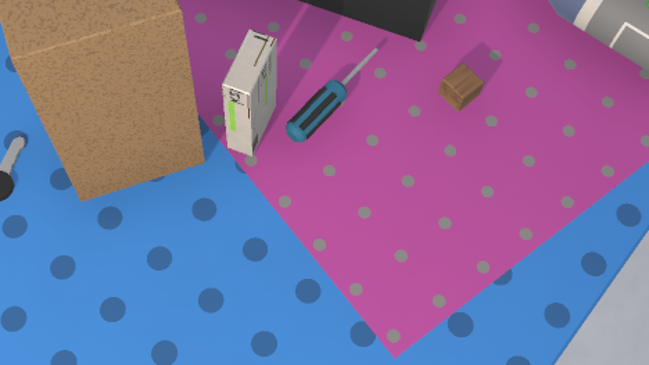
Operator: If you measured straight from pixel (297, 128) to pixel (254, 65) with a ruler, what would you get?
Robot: 7.1 cm
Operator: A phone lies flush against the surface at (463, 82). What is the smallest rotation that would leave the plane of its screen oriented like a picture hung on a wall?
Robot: 90 deg
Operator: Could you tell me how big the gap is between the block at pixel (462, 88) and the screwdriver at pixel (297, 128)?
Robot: 4.6 cm
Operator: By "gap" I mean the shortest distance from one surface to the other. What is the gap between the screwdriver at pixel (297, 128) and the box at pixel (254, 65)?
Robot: 1.2 cm
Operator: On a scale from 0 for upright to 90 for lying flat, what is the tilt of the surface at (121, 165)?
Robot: 0 deg
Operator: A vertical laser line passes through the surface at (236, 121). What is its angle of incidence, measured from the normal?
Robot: 90 deg
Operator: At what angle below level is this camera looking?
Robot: 67 deg
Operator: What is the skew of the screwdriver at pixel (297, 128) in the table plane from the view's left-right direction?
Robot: 50 deg
